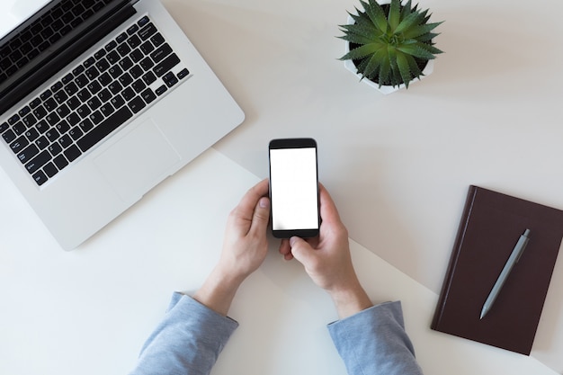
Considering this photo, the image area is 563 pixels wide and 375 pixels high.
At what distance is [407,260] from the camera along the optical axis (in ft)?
2.63

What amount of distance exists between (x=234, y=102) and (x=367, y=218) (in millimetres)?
303

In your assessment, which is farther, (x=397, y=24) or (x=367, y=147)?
(x=367, y=147)

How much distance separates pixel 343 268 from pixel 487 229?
0.85 feet

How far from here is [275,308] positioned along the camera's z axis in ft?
2.60

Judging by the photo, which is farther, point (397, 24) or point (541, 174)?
point (541, 174)

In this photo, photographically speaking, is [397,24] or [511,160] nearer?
[397,24]

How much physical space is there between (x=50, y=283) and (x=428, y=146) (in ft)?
2.29

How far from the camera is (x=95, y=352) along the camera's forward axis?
0.79 metres

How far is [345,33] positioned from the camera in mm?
744

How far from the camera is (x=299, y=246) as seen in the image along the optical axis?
758 mm

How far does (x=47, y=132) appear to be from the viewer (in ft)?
2.50

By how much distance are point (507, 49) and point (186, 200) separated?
0.62m

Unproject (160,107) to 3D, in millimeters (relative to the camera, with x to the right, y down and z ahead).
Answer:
(-203, -134, 775)

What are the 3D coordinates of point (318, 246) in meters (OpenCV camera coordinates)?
(0.06, 0.10, 0.78)

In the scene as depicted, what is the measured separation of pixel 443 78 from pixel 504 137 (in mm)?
147

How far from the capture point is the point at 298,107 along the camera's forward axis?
2.64 feet

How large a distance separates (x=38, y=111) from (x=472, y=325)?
812 mm

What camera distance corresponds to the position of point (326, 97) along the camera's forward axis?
81 centimetres

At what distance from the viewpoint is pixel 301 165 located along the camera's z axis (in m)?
0.76

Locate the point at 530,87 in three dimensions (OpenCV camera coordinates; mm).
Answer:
(437, -176, 812)
